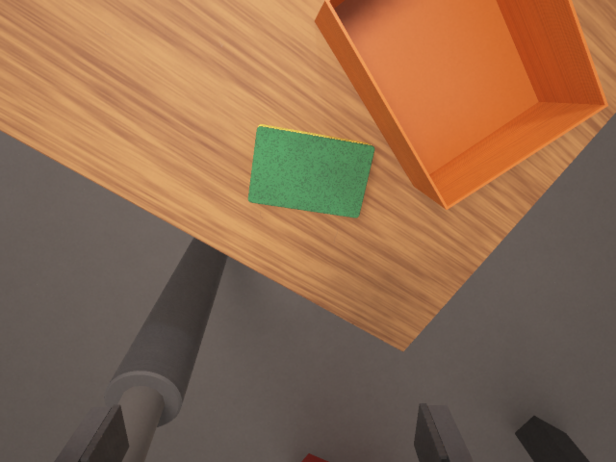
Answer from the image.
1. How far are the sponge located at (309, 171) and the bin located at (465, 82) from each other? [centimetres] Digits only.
17
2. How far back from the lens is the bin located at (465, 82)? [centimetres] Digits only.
35
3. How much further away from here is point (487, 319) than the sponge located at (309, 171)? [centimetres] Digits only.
96
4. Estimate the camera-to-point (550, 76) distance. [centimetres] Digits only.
33
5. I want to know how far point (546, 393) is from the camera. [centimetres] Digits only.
146
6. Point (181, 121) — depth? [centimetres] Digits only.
35
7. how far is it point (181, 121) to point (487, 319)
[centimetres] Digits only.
129
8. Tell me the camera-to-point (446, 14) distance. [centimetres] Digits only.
33
